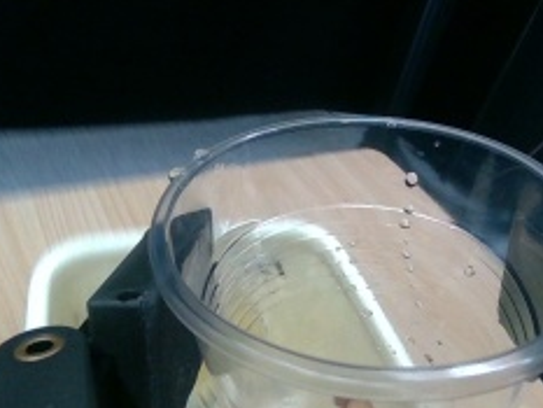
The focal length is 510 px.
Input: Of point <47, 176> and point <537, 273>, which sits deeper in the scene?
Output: point <47, 176>
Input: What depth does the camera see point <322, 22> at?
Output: 1.053 metres
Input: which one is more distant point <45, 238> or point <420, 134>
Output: point <45, 238>
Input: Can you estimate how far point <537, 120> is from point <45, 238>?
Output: 1.286 metres
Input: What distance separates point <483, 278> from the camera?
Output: 0.116 metres
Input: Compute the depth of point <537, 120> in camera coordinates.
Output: 1.319 metres
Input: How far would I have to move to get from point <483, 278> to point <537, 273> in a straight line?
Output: 0.024 metres
